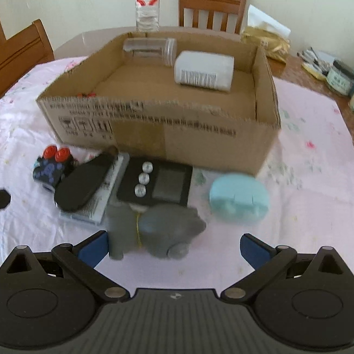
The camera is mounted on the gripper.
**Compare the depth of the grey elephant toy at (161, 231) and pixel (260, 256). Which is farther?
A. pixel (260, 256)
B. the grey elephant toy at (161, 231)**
B. the grey elephant toy at (161, 231)

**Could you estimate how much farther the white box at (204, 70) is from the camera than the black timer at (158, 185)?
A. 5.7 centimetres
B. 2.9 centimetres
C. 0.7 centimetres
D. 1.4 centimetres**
A. 5.7 centimetres

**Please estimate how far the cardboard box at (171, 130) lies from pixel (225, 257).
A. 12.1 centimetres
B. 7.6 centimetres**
A. 12.1 centimetres

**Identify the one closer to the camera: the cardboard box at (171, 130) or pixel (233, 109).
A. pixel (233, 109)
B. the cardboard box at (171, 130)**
B. the cardboard box at (171, 130)

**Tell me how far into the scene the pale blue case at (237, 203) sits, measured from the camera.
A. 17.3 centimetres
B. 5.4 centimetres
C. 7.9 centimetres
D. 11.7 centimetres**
A. 17.3 centimetres

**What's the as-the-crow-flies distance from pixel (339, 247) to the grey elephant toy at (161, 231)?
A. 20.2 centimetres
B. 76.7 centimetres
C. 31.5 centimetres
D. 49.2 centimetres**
A. 20.2 centimetres

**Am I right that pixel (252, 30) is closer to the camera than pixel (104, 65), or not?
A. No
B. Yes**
A. No

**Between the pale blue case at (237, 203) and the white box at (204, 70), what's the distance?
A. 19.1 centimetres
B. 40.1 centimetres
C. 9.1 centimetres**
A. 19.1 centimetres

